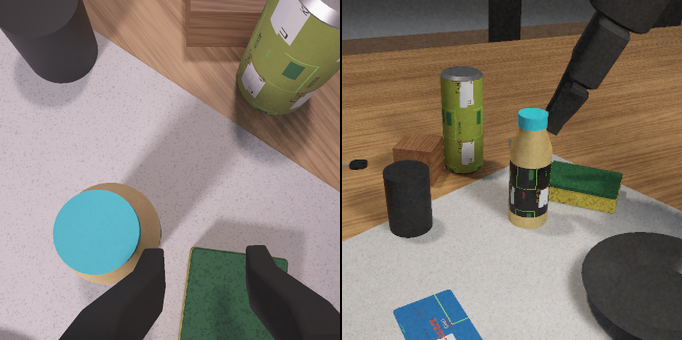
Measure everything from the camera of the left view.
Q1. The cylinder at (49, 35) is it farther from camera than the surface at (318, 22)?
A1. yes

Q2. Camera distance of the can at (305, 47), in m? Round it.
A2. The camera is 0.19 m from the can at (305, 47).

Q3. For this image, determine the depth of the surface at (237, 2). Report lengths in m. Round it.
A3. The depth is 0.26 m.

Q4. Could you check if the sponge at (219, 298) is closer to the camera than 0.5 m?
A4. yes

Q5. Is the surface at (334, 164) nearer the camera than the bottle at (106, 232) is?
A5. no

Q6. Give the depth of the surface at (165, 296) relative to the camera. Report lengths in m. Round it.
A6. About 0.28 m from the camera.

